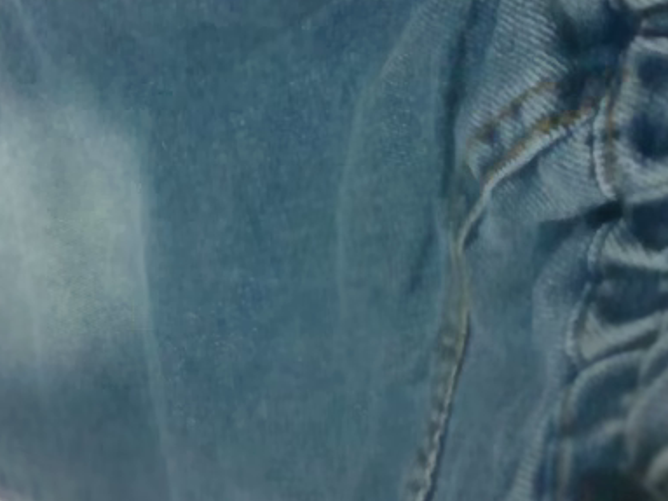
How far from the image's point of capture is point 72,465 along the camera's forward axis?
14.71 inches

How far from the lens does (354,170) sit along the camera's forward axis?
0.24 meters

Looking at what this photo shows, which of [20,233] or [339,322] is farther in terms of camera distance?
[20,233]

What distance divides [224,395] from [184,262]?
0.04 meters

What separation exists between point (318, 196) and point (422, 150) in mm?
44

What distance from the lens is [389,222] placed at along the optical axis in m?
0.23

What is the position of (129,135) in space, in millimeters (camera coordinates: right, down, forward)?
(-61, -35, 317)

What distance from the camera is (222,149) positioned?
28.7 cm

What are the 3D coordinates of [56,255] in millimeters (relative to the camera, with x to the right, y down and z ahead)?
(-96, 2, 361)

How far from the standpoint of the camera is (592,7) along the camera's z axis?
183 mm

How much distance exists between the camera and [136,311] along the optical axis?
1.073ft

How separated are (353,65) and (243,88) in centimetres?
4.6

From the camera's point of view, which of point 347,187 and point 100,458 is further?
point 100,458

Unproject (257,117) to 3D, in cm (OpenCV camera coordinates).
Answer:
(-2.0, -3.4, 27.4)

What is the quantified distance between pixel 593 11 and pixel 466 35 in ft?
0.10

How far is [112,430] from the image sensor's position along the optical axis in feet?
1.14

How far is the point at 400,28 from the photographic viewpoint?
0.738ft

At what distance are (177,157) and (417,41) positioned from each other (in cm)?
10.5

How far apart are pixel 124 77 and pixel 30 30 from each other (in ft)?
0.17

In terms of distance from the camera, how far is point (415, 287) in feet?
0.75

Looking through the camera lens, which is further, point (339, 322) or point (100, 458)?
point (100, 458)
